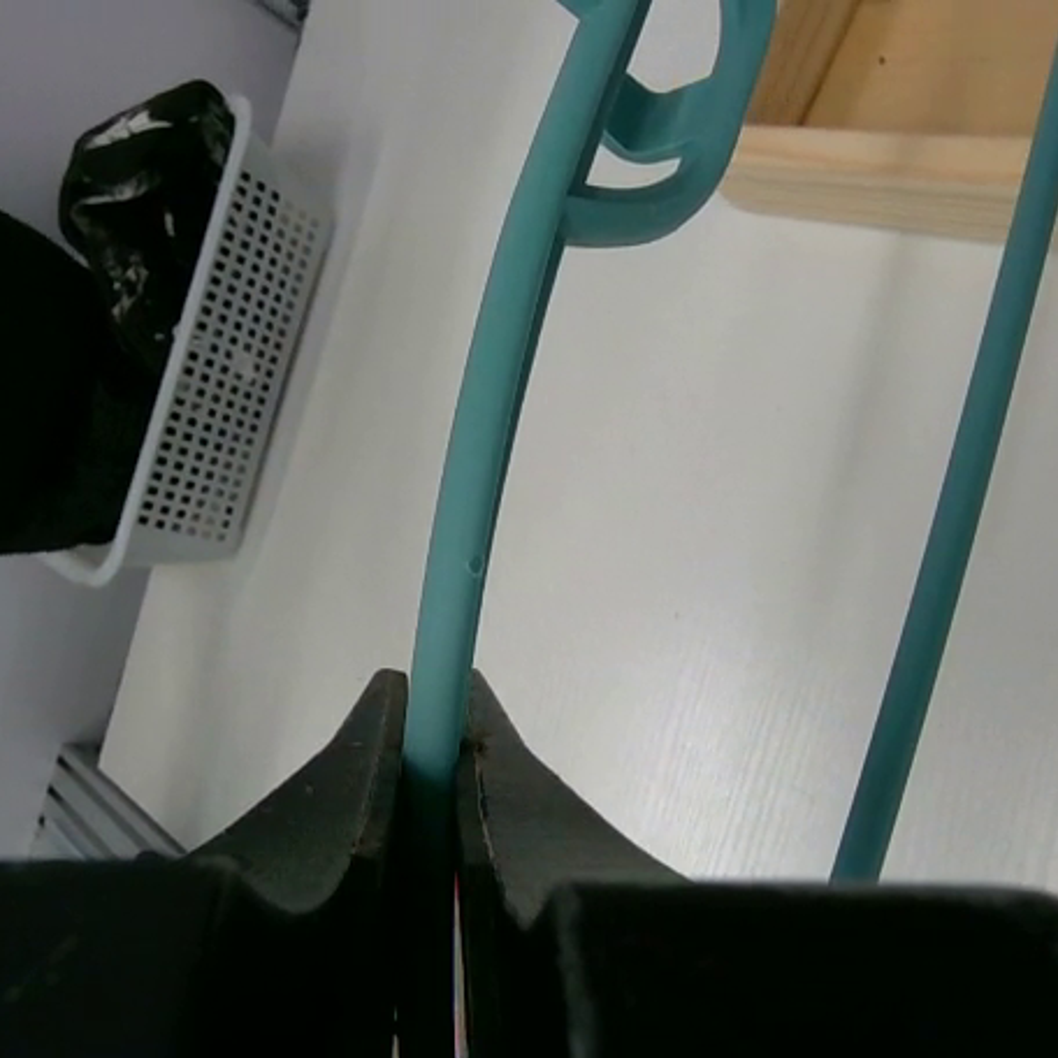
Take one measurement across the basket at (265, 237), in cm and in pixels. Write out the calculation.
Physical size ≈ 29.1 cm
Edges: (133, 566), (293, 180)
Apparent size = √((293 - 133)² + (566 - 180)²) = 418 px
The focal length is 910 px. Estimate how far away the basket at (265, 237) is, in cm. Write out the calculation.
Depth = focal length × physical size / apparent size = 910 × 29.1 / 418 = 63.4 cm
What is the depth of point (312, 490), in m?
0.64
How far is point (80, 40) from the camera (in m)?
0.76
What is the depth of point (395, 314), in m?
0.60
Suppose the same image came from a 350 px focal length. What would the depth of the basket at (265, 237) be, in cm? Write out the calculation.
Depth = focal length × physical size / apparent size = 350 × 29.1 / 418 = 24.4 cm
